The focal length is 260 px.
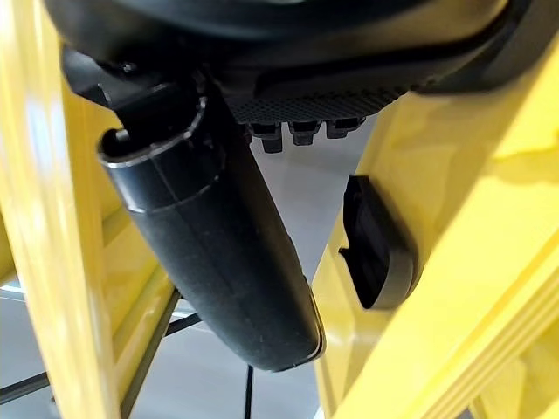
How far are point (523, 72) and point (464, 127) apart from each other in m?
0.040

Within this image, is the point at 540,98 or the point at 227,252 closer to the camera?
the point at 227,252

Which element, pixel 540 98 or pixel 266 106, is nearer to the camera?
pixel 266 106

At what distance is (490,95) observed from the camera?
0.473 feet

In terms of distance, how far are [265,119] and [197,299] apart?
0.055 metres

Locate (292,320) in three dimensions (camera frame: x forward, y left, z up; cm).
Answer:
(8.2, -0.4, -3.3)

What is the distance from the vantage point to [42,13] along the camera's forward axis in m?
0.122

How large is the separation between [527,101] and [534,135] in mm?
18

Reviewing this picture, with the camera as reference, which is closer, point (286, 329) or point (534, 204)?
point (286, 329)

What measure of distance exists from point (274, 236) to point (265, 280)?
12 millimetres

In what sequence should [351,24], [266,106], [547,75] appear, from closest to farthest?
[351,24]
[266,106]
[547,75]

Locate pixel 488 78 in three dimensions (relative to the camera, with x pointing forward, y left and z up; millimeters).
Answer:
(135, -108, 71)

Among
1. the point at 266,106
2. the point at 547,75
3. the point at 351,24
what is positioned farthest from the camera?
the point at 547,75

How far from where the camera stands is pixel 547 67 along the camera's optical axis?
11.6cm

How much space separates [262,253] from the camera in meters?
0.068

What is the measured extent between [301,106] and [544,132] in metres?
0.123

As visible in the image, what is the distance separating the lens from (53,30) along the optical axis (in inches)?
4.92

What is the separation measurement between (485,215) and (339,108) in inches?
4.80

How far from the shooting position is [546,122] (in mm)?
116

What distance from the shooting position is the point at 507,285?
12.8cm

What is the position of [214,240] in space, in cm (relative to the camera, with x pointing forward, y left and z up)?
(6.1, 1.5, -0.6)

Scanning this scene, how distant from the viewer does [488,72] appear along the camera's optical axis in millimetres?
133

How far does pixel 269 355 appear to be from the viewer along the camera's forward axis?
86 millimetres
